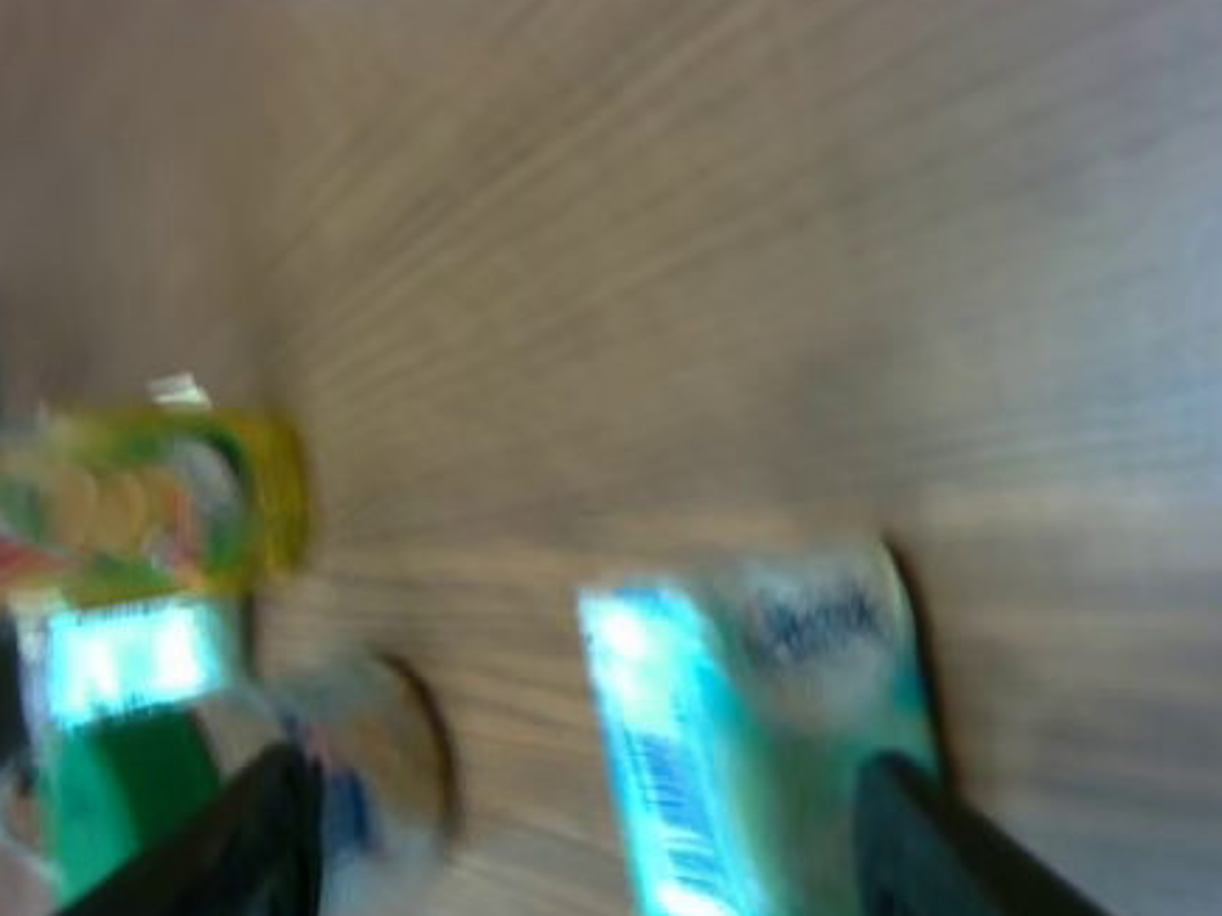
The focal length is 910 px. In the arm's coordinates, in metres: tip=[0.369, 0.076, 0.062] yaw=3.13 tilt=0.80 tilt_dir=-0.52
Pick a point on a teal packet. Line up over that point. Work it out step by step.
Teal packet: at (751, 656)
Going straight down, the gripper lands at: (765, 722)
Gap right in the image ≈ -0.002 m
Gap up in the image ≈ 0.009 m
Image right, in the arm's axes = (cos(yaw), sin(yaw)) = (cos(3.13), sin(3.13)) = (-1.000, 0.012)
Image up, in the arm's axes = (-sin(yaw), cos(yaw)) = (-0.012, -1.000)
Move = gap right · image right + gap up · image up = -0.002 · (-1.000, 0.012) + 0.009 · (-0.012, -1.000) = (0.002, -0.009) m
New position = tip + move = (0.369, 0.076) + (0.002, -0.009) = (0.371, 0.067) m
Length of the move = √(0.002² + (-0.009)²) = 0.009 m
Lined up to begin with (within 0.02 m)? 0.009 < 0.02, so yes
